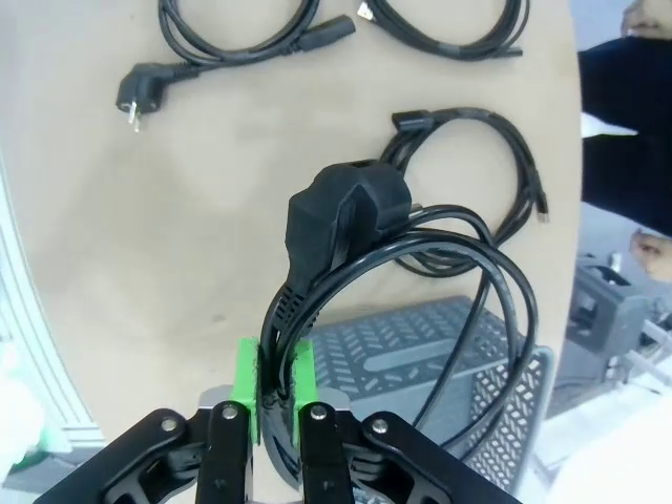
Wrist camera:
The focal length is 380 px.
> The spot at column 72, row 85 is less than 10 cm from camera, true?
No.
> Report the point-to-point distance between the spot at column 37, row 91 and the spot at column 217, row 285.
25.1 cm.
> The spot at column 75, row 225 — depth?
28.6 cm.
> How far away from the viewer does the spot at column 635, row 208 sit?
56.4 cm.
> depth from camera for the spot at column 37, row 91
23.8 cm.
